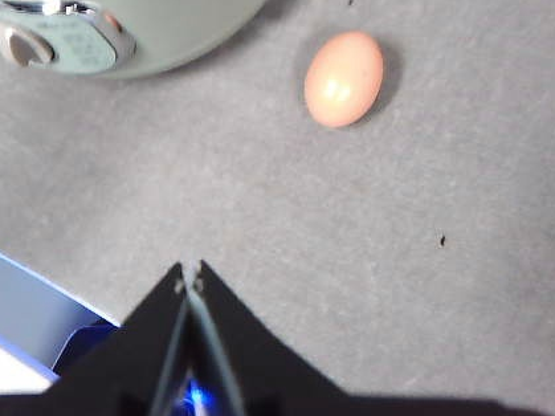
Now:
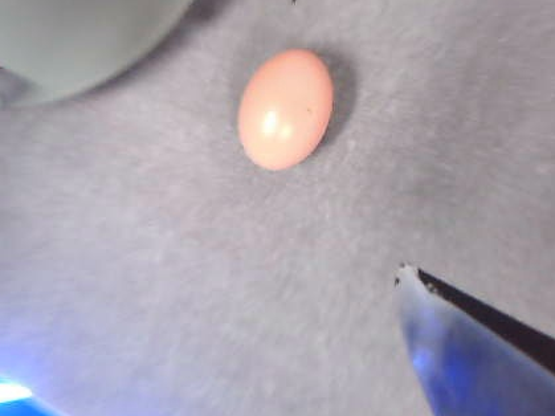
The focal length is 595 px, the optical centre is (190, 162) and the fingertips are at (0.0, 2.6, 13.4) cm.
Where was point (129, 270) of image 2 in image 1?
[204, 215]
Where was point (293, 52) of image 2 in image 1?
[351, 33]
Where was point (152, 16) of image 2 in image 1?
[241, 1]
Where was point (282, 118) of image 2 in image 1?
[342, 82]
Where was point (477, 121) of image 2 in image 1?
[501, 94]
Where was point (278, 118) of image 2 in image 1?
[338, 83]
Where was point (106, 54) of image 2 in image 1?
[201, 30]
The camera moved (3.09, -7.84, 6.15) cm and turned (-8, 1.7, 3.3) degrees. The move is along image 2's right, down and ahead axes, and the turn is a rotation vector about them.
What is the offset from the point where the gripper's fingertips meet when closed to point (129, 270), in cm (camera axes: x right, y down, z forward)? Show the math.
Same point in image 1: (204, 215)
Lens distortion: small
With the camera's turn undone = (204, 215) rotated by (8, -1.7, -3.3) degrees = (187, 131)
Disparity in y = 131 − 270 = -139 px
Pixels from centre = 131 − 162 = -31 px
Depth = (focal length × move down − pixels from centre × move ahead) ÷ disparity = (595 × (-7.84) − (-31) × 6.15) ÷ (-139) = (-4664.8 − (-190.65)) ÷ (-139) = -4474.15 ÷ (-139) = 32.2 cm
Right of the camera = (x − centre x) × depth ÷ focal length = (129 − 190) × 32.2 ÷ 595 = -3.3 cm
Down from the camera = (y − centre y) × depth ÷ focal length = (270 − 162) × 32.2 ÷ 595 = 5.8 cm
Offset = (right, down, depth) − fingertips = (-3.3, 5.8, 32.2) − (0.0, 2.6, 13.4) = (-3.3, 3.2, 18.8) cm
Between the fingers? no
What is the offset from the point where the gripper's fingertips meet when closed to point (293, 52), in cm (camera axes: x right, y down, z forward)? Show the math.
Same point in image 1: (351, 33)
Lens distortion: small
With the camera's turn undone = (351, 33) rotated by (8, -1.7, -3.3) degrees = (328, -65)
Disparity in y = -65 − 52 = -117 px
Pixels from centre = -65 − 162 = -227 px
Depth = (focal length × move down − pixels from centre × move ahead) ÷ disparity = (595 × (-7.84) − (-227) × 6.15) ÷ (-117) = (-4664.8 − (-1396.05)) ÷ (-117) = -3268.75 ÷ (-117) = 27.9 cm
Right of the camera = (x − centre x) × depth ÷ focal length = (293 − 190) × 27.9 ÷ 595 = 4.8 cm
Down from the camera = (y − centre y) × depth ÷ focal length = (52 − 162) × 27.9 ÷ 595 = -5.2 cm
Offset = (right, down, depth) − fingertips = (4.8, -5.2, 27.9) − (0.0, 2.6, 13.4) = (4.8, -7.8, 14.5) cm
Between the fingers? no
